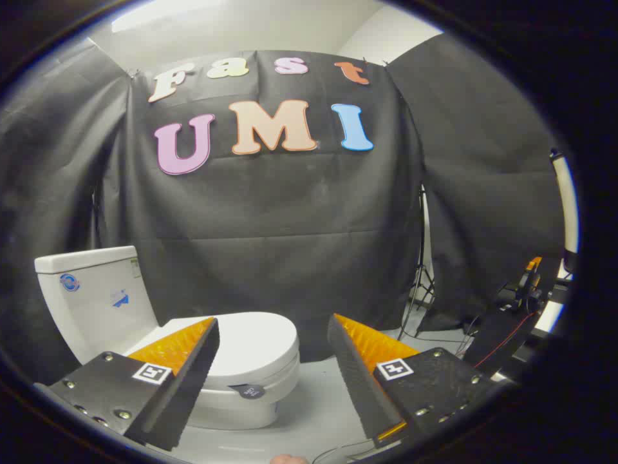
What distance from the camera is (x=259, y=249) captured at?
0.844 m

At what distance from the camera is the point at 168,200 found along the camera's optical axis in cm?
77.6

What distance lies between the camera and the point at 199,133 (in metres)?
0.784

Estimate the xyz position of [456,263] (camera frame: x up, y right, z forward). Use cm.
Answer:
(-18.2, 82.2, 93.9)

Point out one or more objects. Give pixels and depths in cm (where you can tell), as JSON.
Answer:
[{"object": "pale floor", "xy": [315, 412]}, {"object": "tank", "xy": [93, 293]}, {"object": "toilet", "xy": [249, 345]}, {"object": "thin tripod stand", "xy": [423, 276], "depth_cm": 108.9}]

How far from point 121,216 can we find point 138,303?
539 millimetres

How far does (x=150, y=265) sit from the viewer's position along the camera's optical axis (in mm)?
757

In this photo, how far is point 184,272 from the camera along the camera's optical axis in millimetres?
790

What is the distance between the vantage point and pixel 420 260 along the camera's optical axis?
103.8cm

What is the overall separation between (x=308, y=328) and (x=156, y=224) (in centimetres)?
88.7

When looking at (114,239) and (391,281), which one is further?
(391,281)

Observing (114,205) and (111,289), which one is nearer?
(111,289)

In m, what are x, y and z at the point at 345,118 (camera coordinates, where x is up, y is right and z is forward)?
(0.644, 0.204, 0.901)

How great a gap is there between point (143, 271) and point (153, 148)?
2.309 ft

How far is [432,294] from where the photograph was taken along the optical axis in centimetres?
103.6

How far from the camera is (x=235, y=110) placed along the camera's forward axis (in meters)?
0.798

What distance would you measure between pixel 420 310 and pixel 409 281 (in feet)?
1.308

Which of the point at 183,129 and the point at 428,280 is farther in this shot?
the point at 428,280
